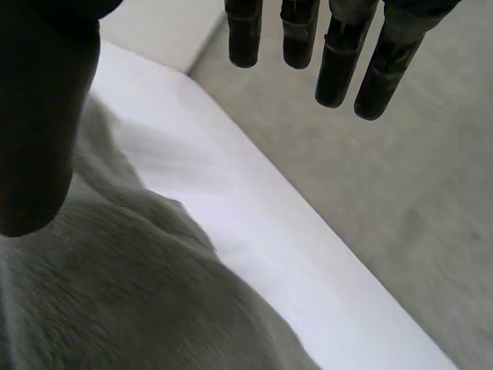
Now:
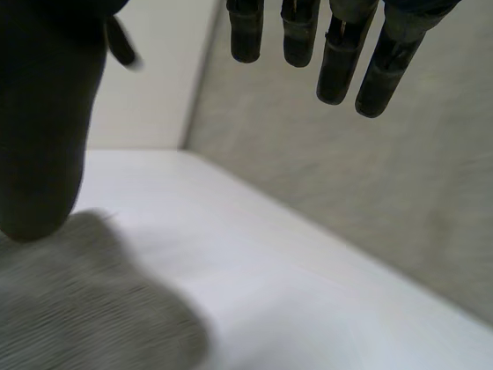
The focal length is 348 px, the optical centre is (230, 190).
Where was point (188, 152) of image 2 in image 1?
[192, 80]
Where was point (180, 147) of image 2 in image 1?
[186, 73]
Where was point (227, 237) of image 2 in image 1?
[216, 169]
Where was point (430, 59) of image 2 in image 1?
[473, 62]
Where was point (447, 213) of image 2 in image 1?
[429, 216]
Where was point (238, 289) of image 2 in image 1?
[215, 217]
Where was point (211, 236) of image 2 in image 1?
[201, 162]
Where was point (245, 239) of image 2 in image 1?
[232, 177]
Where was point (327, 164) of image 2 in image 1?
[333, 135]
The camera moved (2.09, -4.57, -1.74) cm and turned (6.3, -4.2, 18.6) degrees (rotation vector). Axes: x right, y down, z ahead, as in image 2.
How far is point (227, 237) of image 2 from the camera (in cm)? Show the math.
Same point in image 1: (216, 169)
Lens distortion: small
Corrected for the turn = (216, 169) rotated by (-6.3, 4.2, -18.6) degrees = (241, 208)
Shift in y = 208 − 237 = -29 px
Pixels from centre = 208 − 190 = 18 px
Depth = (focal length × move down − pixels from centre × move ahead) / shift = (348 × (-4.57) − 18 × (-1.74)) / (-29) = (-1590.36 − (-31.32)) / (-29) = -1559.04 / (-29) = 53.8 cm
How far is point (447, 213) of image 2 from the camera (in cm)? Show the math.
Same point in image 1: (429, 216)
Lens distortion: small
Corrected for the turn = (429, 216) rotated by (-6.3, 4.2, -18.6) degrees = (469, 183)
Shift in y = 183 − 213 = -30 px
Pixels from centre = 183 − 190 = -7 px
Depth = (focal length × move down − pixels from centre × move ahead) / shift = (348 × (-4.57) − (-7) × (-1.74)) / (-30) = (-1590.36 − 12.18) / (-30) = -1602.54 / (-30) = 53.4 cm
